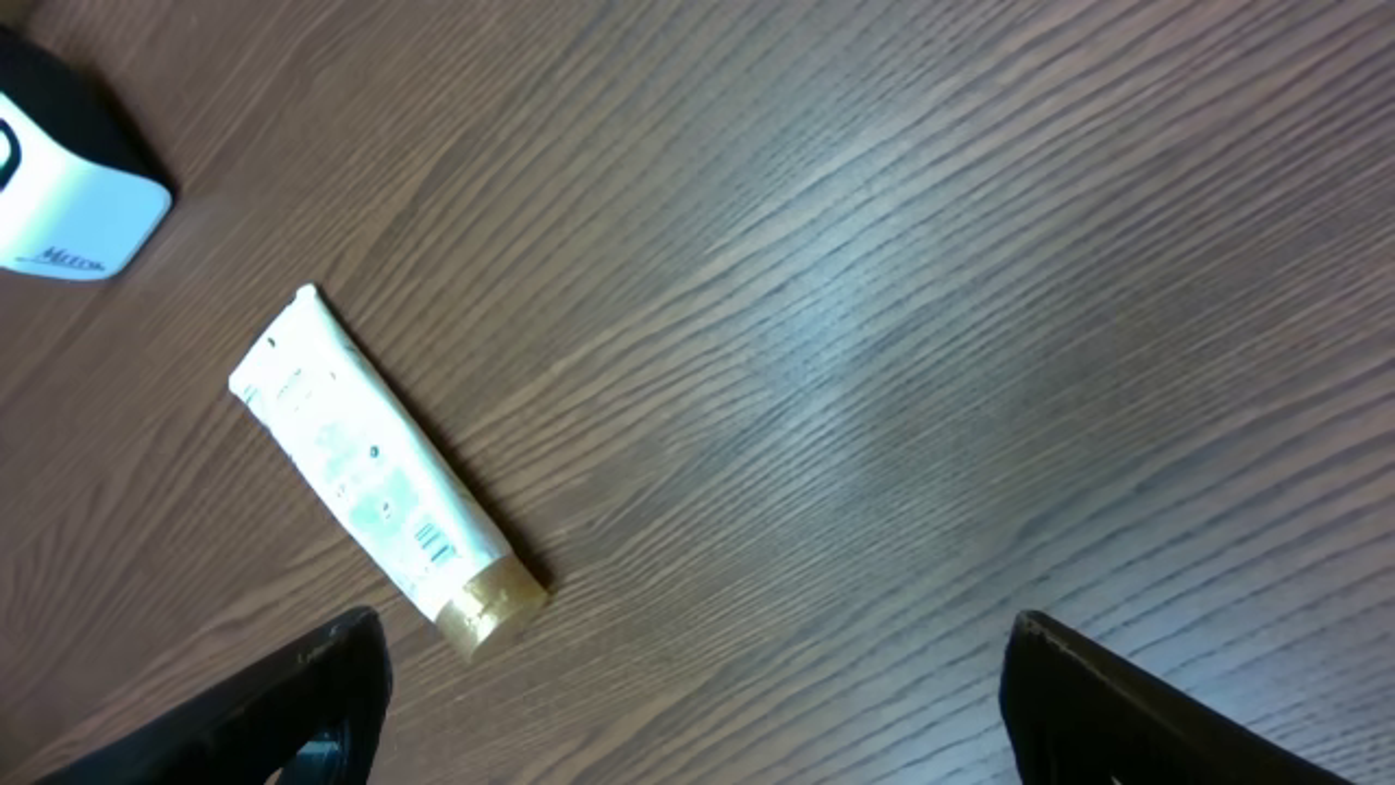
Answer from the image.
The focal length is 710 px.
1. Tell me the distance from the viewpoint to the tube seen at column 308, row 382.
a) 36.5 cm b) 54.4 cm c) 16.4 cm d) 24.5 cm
a
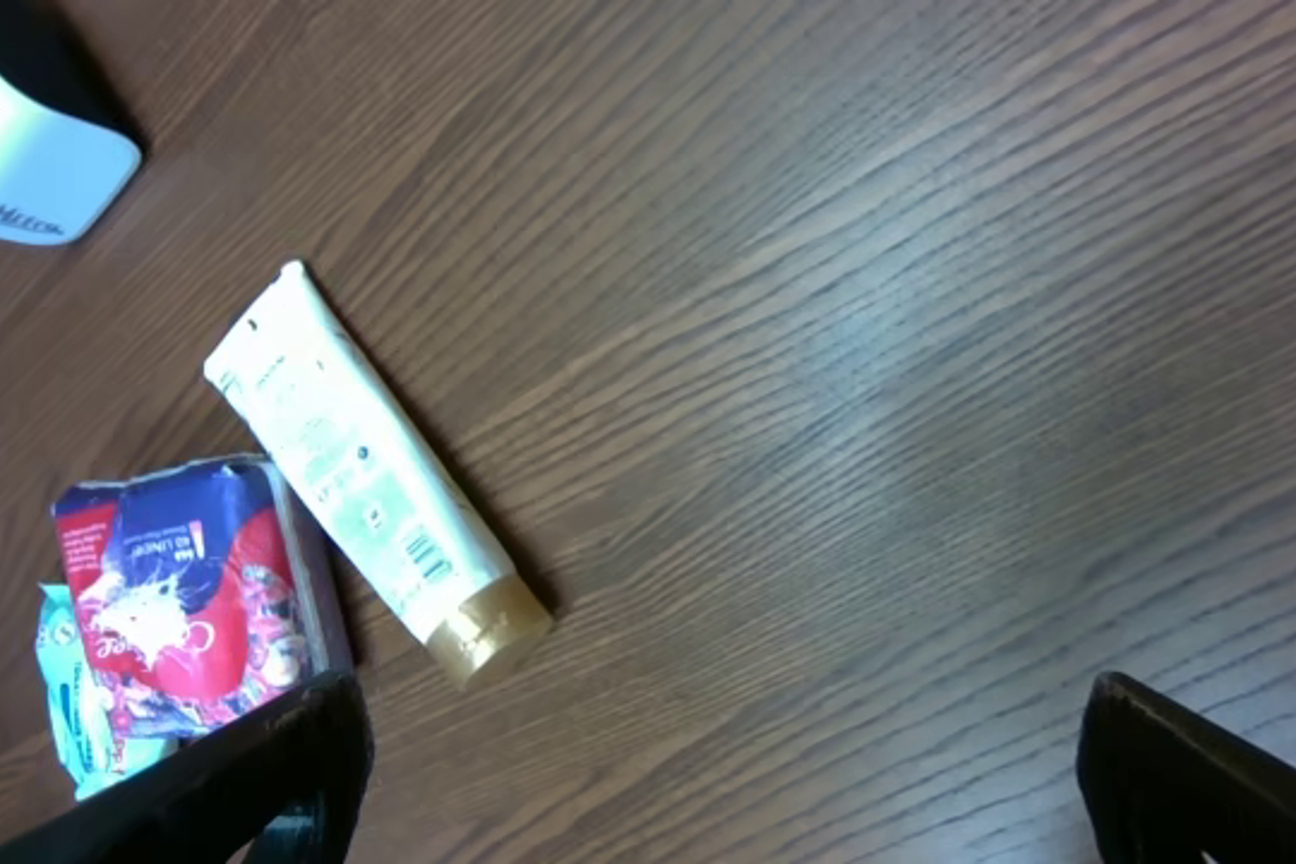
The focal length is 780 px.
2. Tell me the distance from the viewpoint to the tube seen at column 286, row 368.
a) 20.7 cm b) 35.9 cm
b
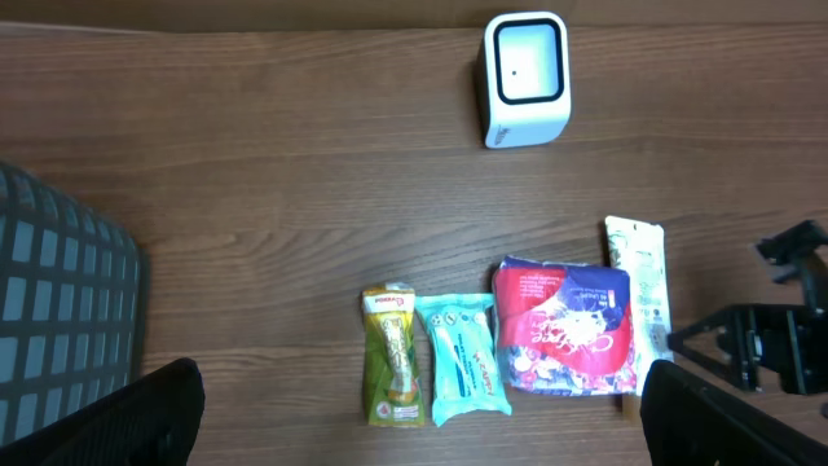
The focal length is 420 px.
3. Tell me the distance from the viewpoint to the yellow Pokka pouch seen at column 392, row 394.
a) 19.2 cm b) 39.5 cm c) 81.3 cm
b
